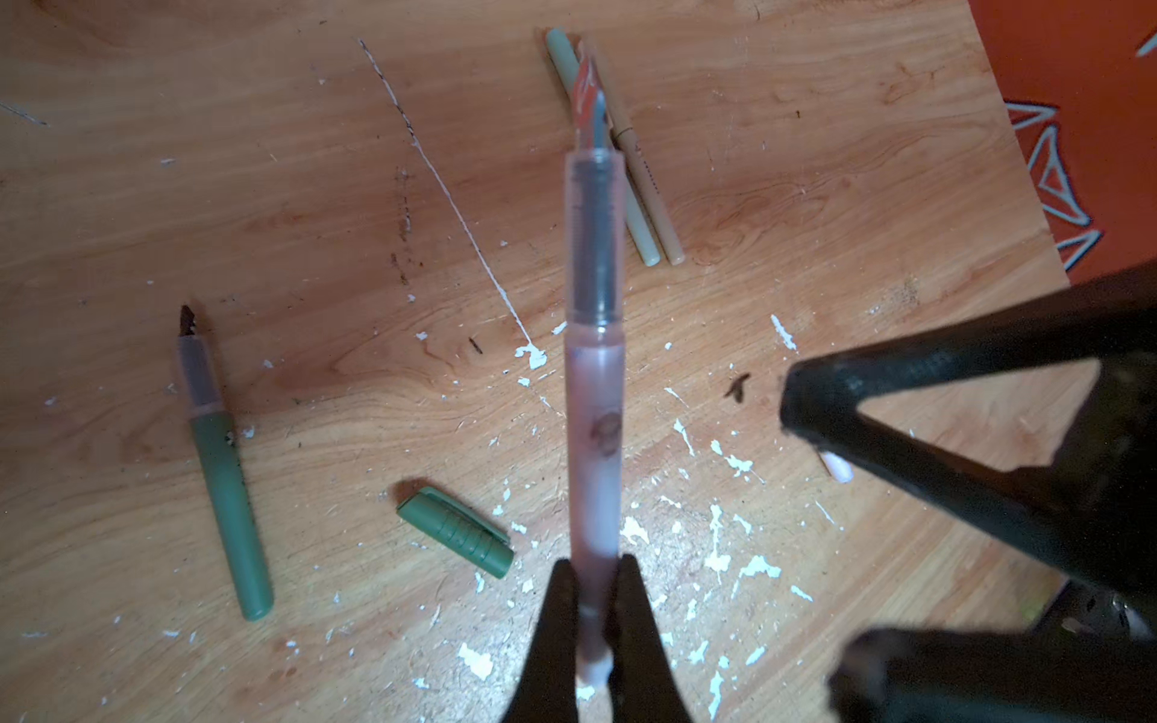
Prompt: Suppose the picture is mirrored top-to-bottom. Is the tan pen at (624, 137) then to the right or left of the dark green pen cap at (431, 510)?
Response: Right.

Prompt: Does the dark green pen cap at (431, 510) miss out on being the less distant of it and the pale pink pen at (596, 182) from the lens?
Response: Yes.

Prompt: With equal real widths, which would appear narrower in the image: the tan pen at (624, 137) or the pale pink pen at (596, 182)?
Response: The tan pen.

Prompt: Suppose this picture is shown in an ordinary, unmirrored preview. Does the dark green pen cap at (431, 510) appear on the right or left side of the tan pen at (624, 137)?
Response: Left.

